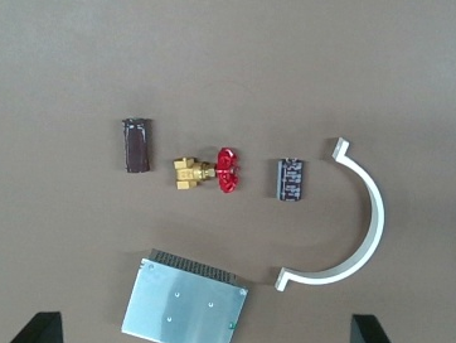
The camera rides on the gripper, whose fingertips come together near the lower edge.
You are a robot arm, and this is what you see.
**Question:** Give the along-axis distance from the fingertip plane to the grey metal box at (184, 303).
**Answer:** about 40.3 centimetres

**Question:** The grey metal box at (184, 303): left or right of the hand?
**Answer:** left

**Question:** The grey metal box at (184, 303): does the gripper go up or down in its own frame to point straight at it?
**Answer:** down

